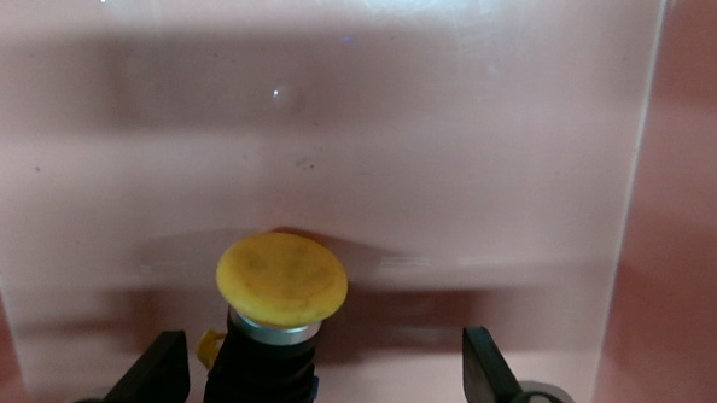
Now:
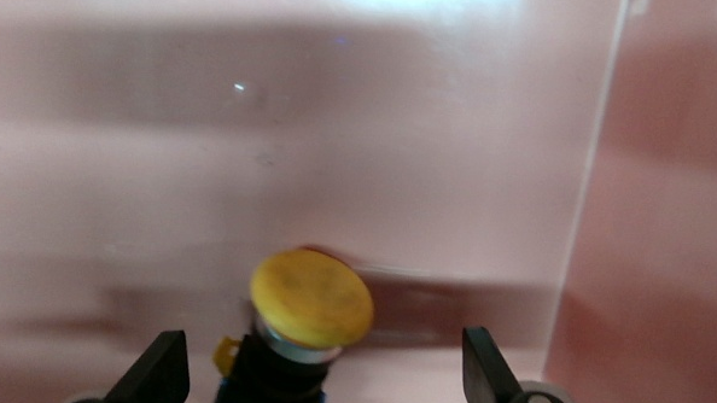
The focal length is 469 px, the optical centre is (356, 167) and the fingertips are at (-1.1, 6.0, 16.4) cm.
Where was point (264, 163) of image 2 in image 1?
[306, 167]
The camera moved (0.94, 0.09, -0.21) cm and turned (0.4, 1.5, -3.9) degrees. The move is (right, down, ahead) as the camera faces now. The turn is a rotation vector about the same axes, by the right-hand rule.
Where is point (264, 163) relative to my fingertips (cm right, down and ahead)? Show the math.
Same point in image 1: (306, 167)
Lens distortion: small
With the camera's turn undone = (306, 167) rotated by (-0.4, -1.5, 3.9) degrees = (294, 166)
Shift in x = 294 - 264 = 30 px
Pixels from centre = 294 - 356 = -62 px
Depth = (focal length * move right - pixels from centre * move ahead) / shift = (469 * 0.94 - (-62) * (-0.21)) / 30 = (440.86 - 13.02) / 30 = 427.84 / 30 = 14.3 cm
Right of the camera = (x - centre x) * depth / focal length = (264 - 356) * 14.3 / 469 = -2.8 cm
Down from the camera = (y - centre y) * depth / focal length = (163 - 167) * 14.3 / 469 = -0.1 cm
From the fingertips = (right, down, depth) - fingertips = (-2.8, -0.1, 14.3) - (-1.1, 6.0, 16.4) = (-1.7, -6.1, -2.1) cm
Between the fingers? no
